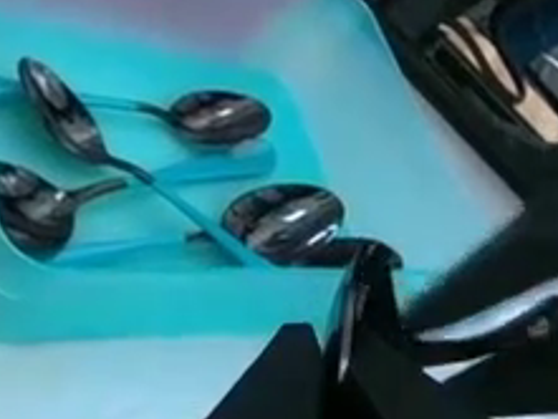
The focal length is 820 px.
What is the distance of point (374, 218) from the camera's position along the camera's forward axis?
0.456 metres

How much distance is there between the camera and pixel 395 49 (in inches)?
23.16

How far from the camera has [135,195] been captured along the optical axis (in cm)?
36.1

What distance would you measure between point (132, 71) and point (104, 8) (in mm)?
33

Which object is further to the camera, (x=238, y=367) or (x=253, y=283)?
(x=238, y=367)

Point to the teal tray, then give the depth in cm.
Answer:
(142, 165), 37.4 cm

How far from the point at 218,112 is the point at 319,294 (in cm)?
11.7

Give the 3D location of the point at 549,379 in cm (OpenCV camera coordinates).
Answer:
(5.5, 3.5, 16.8)

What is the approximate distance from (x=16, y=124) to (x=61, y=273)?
111mm

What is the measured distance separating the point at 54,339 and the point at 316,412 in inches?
9.10

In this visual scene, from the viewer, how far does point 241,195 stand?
0.407 meters

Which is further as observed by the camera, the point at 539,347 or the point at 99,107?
the point at 99,107

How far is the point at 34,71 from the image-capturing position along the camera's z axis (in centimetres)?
33.8

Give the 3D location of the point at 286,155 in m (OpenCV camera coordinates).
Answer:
(0.003, -0.030, 0.453)

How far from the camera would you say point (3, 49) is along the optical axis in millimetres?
357

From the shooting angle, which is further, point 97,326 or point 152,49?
point 152,49

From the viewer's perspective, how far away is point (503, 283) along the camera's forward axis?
0.172 metres

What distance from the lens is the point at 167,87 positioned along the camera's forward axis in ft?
1.360
